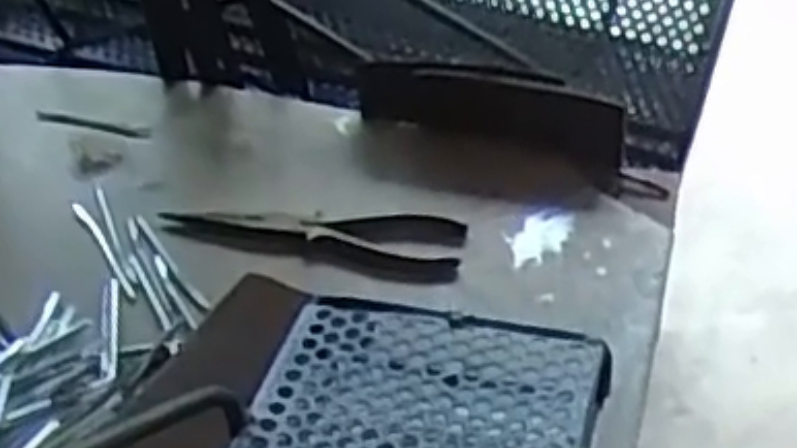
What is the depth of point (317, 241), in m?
0.76
